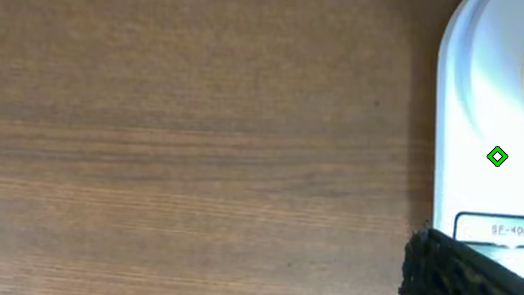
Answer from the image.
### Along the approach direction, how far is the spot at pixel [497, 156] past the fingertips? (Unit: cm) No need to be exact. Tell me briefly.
About 16 cm along the axis.

